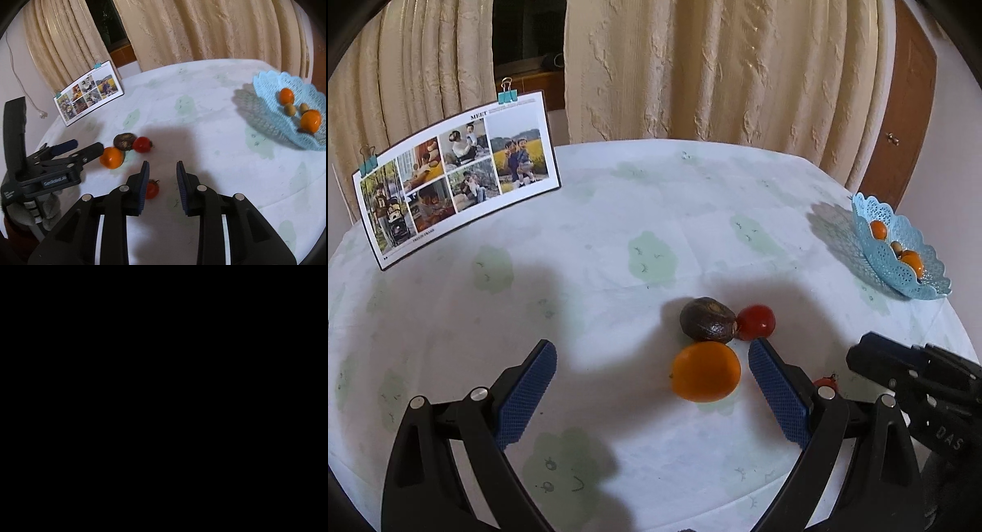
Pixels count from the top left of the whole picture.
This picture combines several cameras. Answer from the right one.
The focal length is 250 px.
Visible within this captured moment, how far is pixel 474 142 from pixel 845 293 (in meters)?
0.46

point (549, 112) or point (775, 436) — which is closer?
point (775, 436)

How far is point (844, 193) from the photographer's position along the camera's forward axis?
41.7 cm

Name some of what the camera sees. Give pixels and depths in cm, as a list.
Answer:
- table (613, 245): 23.6 cm
- orange (705, 370): 12.7 cm

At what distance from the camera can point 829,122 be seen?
616 mm

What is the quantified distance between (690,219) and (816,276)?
15.3 cm

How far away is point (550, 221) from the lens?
0.26 metres

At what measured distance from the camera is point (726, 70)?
52.2 centimetres

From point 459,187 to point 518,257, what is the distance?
141 millimetres

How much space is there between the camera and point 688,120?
580 mm

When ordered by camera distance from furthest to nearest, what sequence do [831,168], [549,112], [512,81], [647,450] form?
1. [831,168]
2. [549,112]
3. [512,81]
4. [647,450]

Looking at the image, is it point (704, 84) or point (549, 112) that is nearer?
point (704, 84)

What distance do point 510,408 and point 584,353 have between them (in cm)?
9.5

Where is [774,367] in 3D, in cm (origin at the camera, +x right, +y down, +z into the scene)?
(4.7, 3.8, 8.4)

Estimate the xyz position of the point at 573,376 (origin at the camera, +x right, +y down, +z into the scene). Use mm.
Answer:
(-51, 68, 145)

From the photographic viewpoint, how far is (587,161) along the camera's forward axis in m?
0.36

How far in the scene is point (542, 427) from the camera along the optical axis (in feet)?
0.39

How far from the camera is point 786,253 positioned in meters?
0.25
